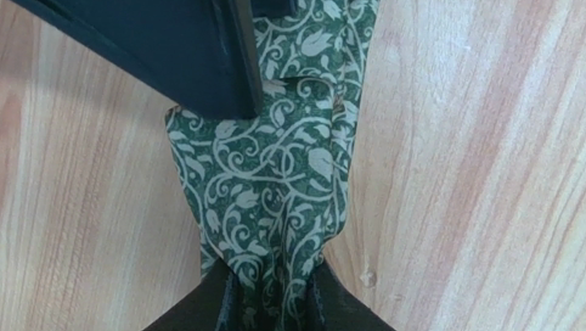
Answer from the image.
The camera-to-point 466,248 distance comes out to 149 mm.
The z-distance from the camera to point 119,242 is 156 mm.
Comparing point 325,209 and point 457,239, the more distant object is point 457,239.
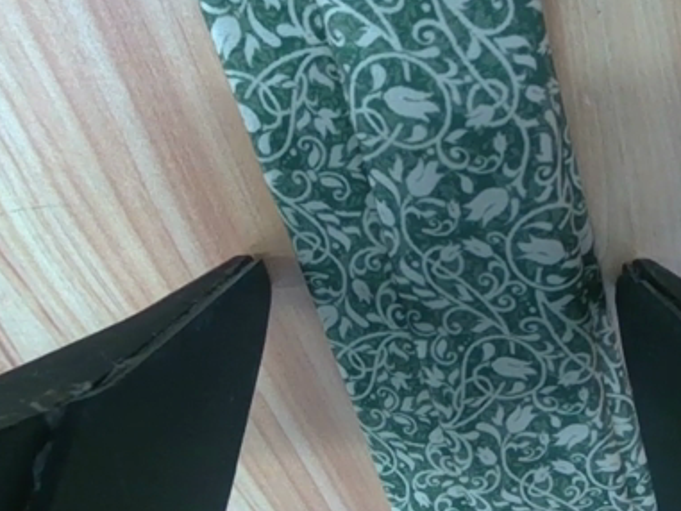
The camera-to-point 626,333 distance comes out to 137 mm.
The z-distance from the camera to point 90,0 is 127 mm.
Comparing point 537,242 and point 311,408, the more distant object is point 311,408.
